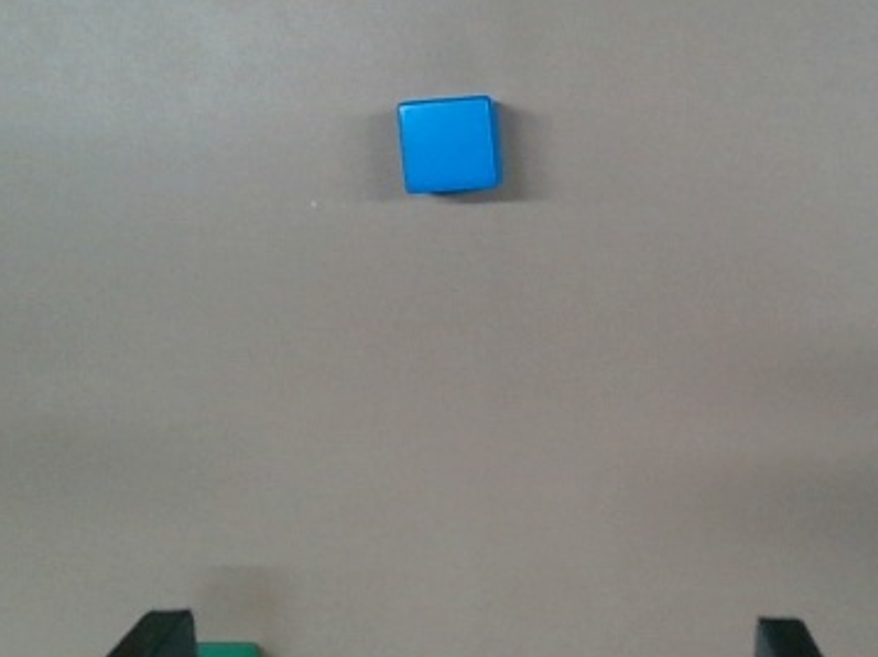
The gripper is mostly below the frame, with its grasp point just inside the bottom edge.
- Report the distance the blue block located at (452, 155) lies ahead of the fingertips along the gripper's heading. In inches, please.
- 14.2 in
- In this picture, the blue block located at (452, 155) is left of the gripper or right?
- Left
